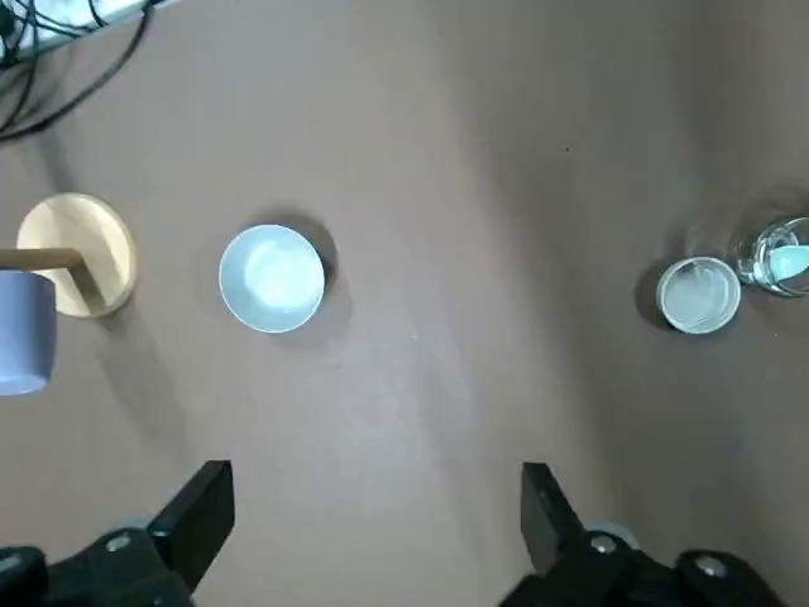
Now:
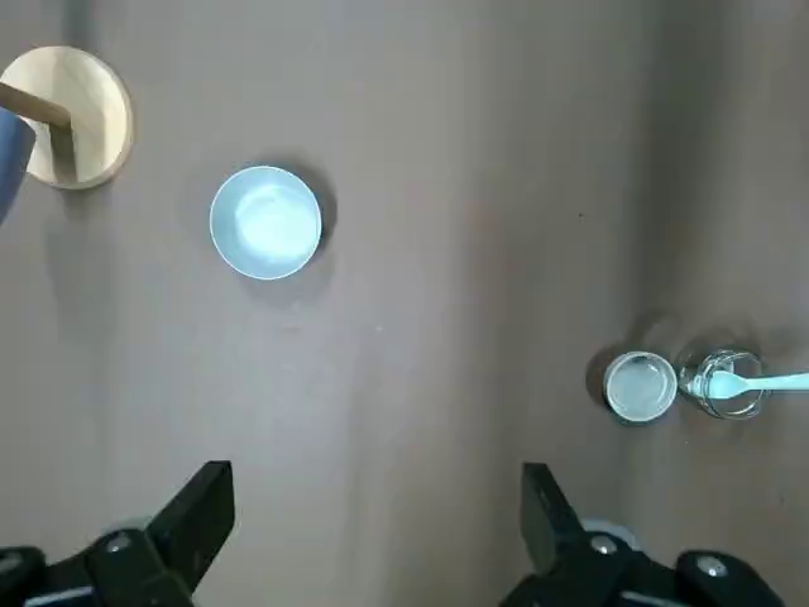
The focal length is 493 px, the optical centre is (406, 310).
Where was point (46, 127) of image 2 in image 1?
[65, 270]
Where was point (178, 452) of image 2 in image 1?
[278, 513]
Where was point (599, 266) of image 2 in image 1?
[606, 191]
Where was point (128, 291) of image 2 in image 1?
[182, 385]
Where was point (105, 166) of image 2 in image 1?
[123, 283]
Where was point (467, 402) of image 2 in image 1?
[525, 375]
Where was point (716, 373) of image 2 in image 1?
[774, 252]
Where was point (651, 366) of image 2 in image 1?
[704, 269]
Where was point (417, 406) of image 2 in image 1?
[479, 395]
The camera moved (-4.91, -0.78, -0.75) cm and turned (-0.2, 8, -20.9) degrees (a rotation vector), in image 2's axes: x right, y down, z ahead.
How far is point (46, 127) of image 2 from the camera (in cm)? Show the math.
In image 1: (65, 270)
Lens distortion: small
Corrected for the turn = (65, 270) rotated by (0.2, -8, 20.9) degrees = (-4, 118)
Parallax in x = -4 - 46 = -50 px
Pixels from centre = -4 - 406 = -410 px
Depth = (focal length · move right - pixels from centre · move ahead) / parallax = (493 · (-4.91) - (-410) · (-0.75)) / (-50) = (-2420.63 - 307.5) / (-50) = -2728.13 / (-50) = 54.6 cm
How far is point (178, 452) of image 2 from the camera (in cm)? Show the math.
In image 1: (278, 513)
Lens distortion: small
Corrected for the turn = (278, 513) rotated by (0.2, -8, 20.9) degrees = (134, 448)
Parallax in x = 134 - 178 = -44 px
Pixels from centre = 134 - 406 = -272 px
Depth = (focal length · move right - pixels from centre · move ahead) / parallax = (493 · (-4.91) - (-272) · (-0.75)) / (-44) = (-2420.63 - 204) / (-44) = -2624.63 / (-44) = 59.7 cm
